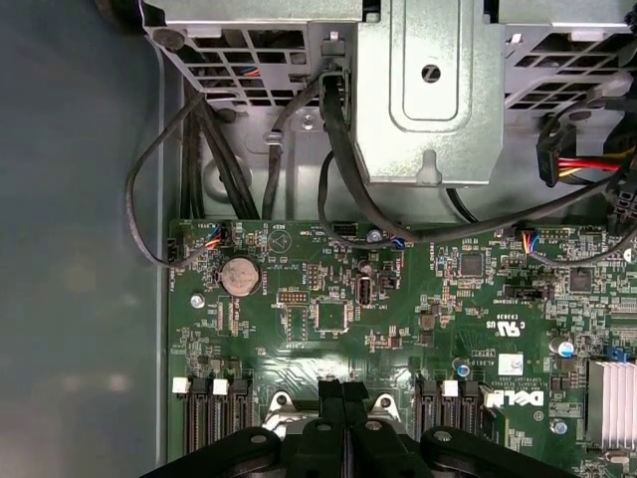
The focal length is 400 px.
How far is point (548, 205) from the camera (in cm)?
19.2
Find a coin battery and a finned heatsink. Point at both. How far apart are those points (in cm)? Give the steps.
Coin battery: pixel (239, 276), depth ≈ 20.6 cm
Finned heatsink: pixel (609, 403), depth ≈ 20.0 cm
Difference across the image ≈ 20.2 cm
Depth difference = 20.6 - 20.0 = 0.6 cm
Total distance = sqrt(difference across the image^2 + depth difference^2) = sqrt(20.2^2 + 0.6^2) = 20.2 cm
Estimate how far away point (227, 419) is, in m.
0.209
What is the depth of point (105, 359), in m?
0.157
